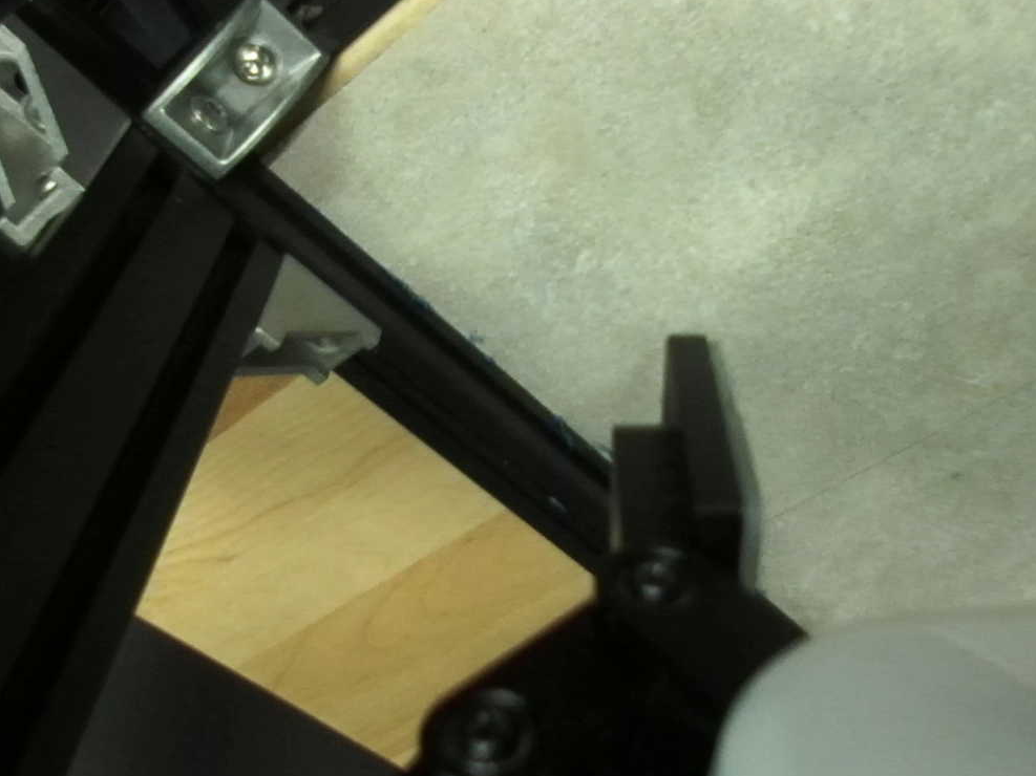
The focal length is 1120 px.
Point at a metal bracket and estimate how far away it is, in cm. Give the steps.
Position in the image: (251, 69)
Opposite edges: (181, 148), (294, 24)
Span in the image = √((294 - 181)² + (148 - 24)²) = 168 px
Physical span ≈ 3.4 cm
Depth = focal length × physical span / span in the image = 1120 × 3.4 / 168 = 22.7 cm
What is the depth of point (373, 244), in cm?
26.2
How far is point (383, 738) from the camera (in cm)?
39.1
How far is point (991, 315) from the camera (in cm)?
27.4
